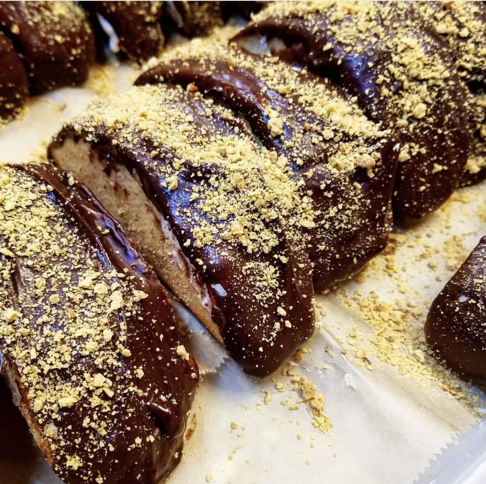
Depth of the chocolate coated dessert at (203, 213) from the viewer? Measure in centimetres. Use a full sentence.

In this image, the depth of the chocolate coated dessert at (203, 213) is roughly 19.3 centimetres.

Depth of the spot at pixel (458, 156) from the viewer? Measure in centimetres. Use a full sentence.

In this image, the depth of the spot at pixel (458, 156) is roughly 22.8 centimetres.

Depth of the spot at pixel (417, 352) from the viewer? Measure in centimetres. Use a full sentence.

In this image, the depth of the spot at pixel (417, 352) is roughly 21.7 centimetres.

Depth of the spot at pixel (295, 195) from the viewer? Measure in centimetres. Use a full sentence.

In this image, the depth of the spot at pixel (295, 195) is roughly 20.5 centimetres.

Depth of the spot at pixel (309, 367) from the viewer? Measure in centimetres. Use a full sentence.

In this image, the depth of the spot at pixel (309, 367) is roughly 21.5 centimetres.

